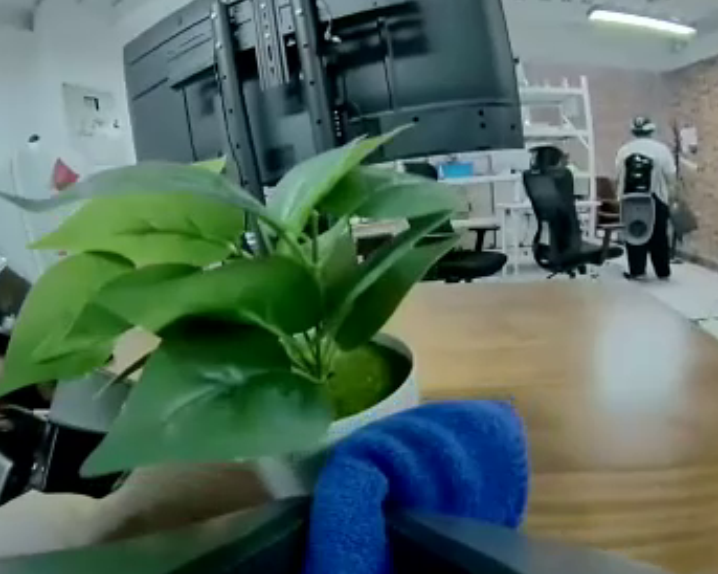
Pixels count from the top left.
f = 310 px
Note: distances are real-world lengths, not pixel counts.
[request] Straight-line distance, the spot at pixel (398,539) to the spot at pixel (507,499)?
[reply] 1.9 in
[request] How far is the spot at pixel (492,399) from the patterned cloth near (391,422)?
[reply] not in this picture
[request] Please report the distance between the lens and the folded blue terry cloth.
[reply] 3.5 in
